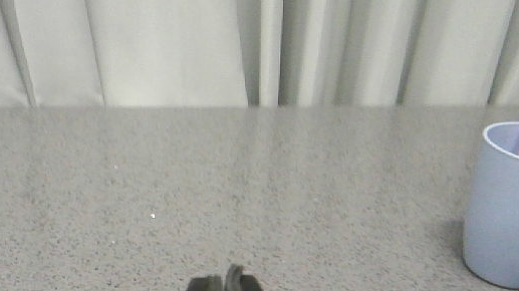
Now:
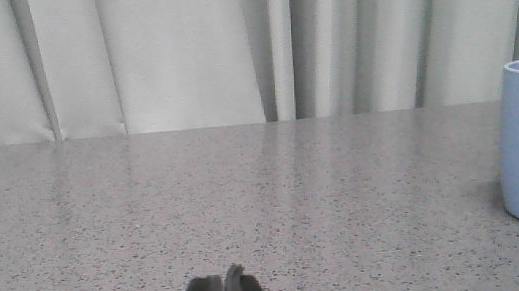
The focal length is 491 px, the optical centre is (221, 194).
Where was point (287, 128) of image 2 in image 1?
[268, 118]
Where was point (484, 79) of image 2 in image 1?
[466, 82]
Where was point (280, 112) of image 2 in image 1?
[263, 96]
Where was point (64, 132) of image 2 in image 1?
[39, 98]
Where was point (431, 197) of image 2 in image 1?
[397, 232]
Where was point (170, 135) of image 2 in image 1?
[149, 113]
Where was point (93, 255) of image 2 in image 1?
[67, 275]
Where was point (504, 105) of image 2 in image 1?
[478, 168]
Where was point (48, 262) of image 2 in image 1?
[22, 279]
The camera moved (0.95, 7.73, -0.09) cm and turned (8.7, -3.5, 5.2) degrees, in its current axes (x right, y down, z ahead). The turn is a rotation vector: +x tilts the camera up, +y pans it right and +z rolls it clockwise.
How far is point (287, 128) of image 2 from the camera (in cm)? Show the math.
Same point in image 1: (268, 118)
Lens distortion: small
Without the rotation = (268, 118) rotated by (-8.7, 3.5, -5.2) degrees = (294, 188)
Shift in y = 188 - 128 = 60 px
Pixels from centre = 188 - 194 = -6 px
Depth = (focal length * move down - pixels from centre * move ahead) / shift = (491 * 7.73 - (-6) * (-0.09)) / 60 = (3795.43 - 0.54) / 60 = 3794.89 / 60 = 63.2 cm
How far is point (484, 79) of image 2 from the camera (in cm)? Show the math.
Same point in image 1: (466, 82)
Lens distortion: small
Without the rotation = (466, 82) rotated by (-8.7, 3.5, -5.2) degrees = (490, 133)
Shift in y = 133 - 79 = 54 px
Pixels from centre = 133 - 194 = -61 px
Depth = (focal length * move down - pixels from centre * move ahead) / shift = (491 * 7.73 - (-61) * (-0.09)) / 54 = (3795.43 - 5.49) / 54 = 3789.94 / 54 = 70.2 cm
